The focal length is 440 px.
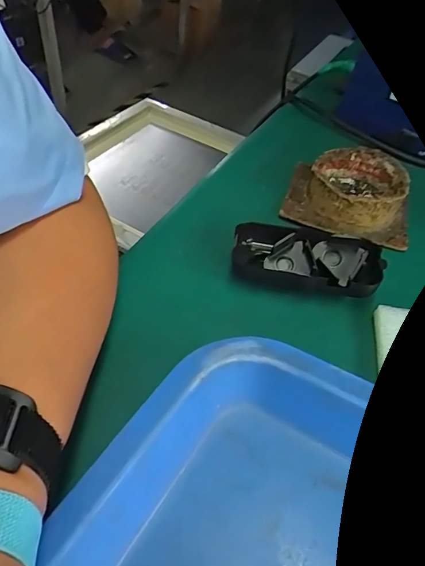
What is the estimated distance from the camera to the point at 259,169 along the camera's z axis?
0.437 metres

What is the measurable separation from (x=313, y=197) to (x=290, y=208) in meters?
0.022

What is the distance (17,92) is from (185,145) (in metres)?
0.734

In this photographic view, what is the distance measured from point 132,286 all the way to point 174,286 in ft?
0.104

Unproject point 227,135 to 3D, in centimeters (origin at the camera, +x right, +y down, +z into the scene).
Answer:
(3.2, -31.2, 92.5)

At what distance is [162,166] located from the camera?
0.842 meters

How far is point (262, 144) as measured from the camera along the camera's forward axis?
0.477 metres

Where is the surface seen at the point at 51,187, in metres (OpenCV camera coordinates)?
(-0.095, -0.056, 0.257)

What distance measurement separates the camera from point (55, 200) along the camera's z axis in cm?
26.5

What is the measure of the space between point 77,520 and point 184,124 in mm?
878

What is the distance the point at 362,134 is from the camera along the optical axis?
49.5cm

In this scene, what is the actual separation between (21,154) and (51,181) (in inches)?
1.13

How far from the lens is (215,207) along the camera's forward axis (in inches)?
15.41

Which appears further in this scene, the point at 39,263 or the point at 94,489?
the point at 39,263

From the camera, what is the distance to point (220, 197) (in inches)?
15.82

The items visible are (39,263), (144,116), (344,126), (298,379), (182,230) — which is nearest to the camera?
(298,379)

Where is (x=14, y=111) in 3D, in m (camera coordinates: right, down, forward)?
(-0.101, -0.087, 0.222)

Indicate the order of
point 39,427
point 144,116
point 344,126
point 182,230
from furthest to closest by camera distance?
point 144,116
point 344,126
point 182,230
point 39,427

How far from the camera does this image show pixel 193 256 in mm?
350

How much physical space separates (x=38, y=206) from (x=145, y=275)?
102mm

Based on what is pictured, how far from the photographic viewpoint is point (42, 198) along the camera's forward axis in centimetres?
25.5

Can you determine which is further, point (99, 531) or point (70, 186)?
point (70, 186)
